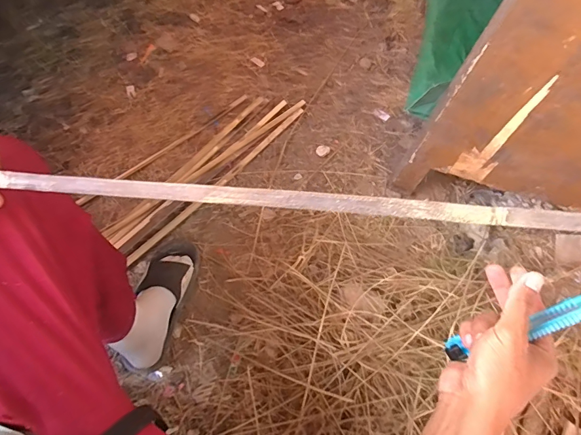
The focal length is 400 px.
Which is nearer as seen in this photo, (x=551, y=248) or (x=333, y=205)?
(x=333, y=205)

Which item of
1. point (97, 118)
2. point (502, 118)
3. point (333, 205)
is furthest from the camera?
point (97, 118)

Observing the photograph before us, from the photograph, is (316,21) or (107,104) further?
(316,21)

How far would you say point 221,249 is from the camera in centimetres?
91.0

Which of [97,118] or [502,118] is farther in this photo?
[97,118]

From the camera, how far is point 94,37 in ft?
3.800

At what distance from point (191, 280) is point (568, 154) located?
2.569ft

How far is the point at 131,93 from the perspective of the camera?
3.607 ft

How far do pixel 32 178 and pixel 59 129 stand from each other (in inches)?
29.77

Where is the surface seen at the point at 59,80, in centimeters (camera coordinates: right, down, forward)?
(-63.3, -37.8, 108.6)

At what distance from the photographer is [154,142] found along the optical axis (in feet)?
3.396

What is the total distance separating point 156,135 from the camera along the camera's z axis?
104.4 cm

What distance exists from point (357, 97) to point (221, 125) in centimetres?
39.5

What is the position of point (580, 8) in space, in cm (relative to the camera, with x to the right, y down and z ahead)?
(38.4, -27.7, 51.1)

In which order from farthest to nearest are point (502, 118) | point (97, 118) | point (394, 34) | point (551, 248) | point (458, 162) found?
point (394, 34) > point (97, 118) > point (551, 248) > point (458, 162) > point (502, 118)

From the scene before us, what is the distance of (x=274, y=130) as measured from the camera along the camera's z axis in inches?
41.64

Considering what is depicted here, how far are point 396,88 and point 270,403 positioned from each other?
2.868 feet

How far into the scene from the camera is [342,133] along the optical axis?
1054 millimetres

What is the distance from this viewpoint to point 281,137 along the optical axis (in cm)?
105.1

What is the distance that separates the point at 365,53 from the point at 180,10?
601 mm

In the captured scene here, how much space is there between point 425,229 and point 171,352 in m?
0.616

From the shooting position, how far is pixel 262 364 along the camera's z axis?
2.627 ft

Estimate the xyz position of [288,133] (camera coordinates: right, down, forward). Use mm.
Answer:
(-5, -225, 1055)
